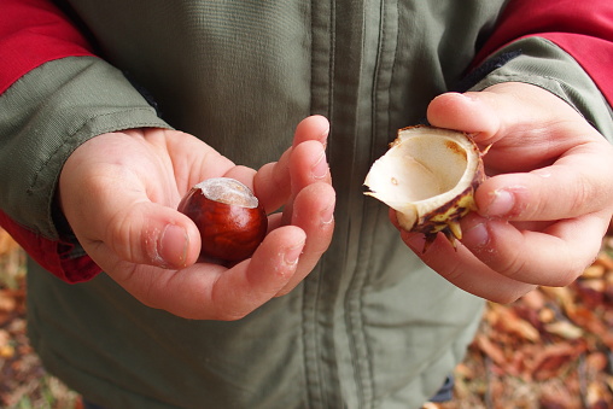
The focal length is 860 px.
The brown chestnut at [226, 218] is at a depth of 0.29 m.
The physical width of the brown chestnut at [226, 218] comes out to 0.03 m.
